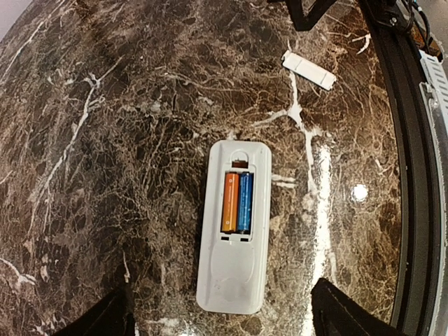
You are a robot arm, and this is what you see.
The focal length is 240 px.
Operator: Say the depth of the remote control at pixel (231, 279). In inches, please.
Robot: about 6.0 inches
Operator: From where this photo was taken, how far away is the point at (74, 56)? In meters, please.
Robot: about 0.263 meters
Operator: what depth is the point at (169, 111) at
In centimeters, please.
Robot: about 22.1 centimeters
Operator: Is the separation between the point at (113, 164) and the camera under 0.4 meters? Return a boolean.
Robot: true
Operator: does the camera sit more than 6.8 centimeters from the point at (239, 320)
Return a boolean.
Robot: true
